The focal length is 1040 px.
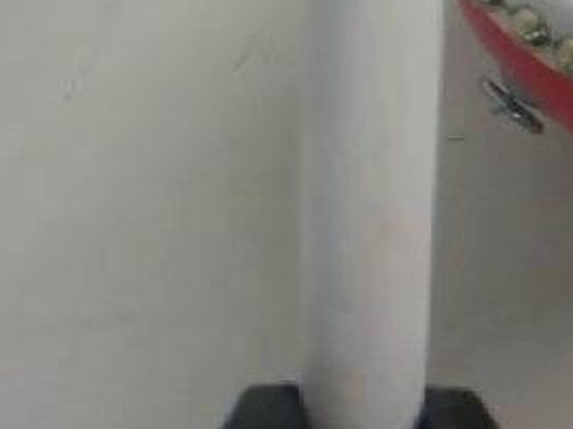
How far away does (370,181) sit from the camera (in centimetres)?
9.6

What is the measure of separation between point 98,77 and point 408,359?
296 millimetres

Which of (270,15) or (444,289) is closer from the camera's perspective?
(444,289)

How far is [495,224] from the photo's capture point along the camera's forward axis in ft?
0.995

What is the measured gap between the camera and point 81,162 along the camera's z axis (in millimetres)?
381

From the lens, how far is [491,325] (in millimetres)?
301

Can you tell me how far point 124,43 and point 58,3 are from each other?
0.036 m

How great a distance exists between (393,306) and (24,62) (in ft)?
1.064

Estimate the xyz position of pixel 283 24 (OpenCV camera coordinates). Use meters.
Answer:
(-0.001, -0.063, 0.346)

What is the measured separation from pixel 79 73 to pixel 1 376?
0.372 ft

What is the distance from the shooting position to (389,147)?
9.5cm

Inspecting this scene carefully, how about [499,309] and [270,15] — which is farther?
[270,15]

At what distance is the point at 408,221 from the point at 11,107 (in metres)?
0.325

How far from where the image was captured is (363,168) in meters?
0.096

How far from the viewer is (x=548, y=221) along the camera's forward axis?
296mm

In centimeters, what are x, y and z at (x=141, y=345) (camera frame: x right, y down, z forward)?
(-4.9, 4.4, 36.1)

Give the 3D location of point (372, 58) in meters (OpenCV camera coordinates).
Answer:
(0.008, -0.014, 0.093)

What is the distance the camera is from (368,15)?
9.2 centimetres

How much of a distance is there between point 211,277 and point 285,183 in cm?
4.1

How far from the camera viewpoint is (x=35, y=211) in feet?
1.277
